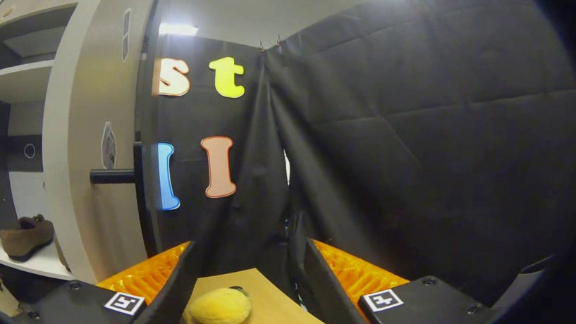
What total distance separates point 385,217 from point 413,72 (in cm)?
56.9

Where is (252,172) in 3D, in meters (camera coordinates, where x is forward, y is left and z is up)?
(1.171, 0.187, -0.066)

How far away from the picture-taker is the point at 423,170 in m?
0.626

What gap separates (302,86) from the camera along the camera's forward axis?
40.91 inches

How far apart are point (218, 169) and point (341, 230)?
64.7 centimetres

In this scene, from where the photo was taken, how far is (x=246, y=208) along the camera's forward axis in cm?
113.9

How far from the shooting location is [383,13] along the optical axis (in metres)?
0.676

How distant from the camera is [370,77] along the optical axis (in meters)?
0.760

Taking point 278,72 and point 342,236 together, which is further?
point 278,72

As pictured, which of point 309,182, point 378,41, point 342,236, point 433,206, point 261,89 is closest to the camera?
point 433,206

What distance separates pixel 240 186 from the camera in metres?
1.148

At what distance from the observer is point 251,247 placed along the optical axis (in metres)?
1.120

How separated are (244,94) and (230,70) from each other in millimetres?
177

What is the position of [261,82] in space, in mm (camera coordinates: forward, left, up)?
(1251, 142, 535)

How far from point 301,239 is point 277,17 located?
155.8 centimetres

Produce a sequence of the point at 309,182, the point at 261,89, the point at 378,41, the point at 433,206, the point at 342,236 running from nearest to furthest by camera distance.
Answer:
the point at 433,206, the point at 378,41, the point at 342,236, the point at 309,182, the point at 261,89

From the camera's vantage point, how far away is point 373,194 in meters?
0.767

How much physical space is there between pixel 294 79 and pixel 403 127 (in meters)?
0.638

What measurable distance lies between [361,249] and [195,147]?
0.879m

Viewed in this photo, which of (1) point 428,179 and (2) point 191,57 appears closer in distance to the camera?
(1) point 428,179

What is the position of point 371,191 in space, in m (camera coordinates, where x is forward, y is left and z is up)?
(0.770, -0.305, -0.123)

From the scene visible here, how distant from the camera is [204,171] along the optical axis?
3.315 ft

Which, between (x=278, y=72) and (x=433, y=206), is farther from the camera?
(x=278, y=72)
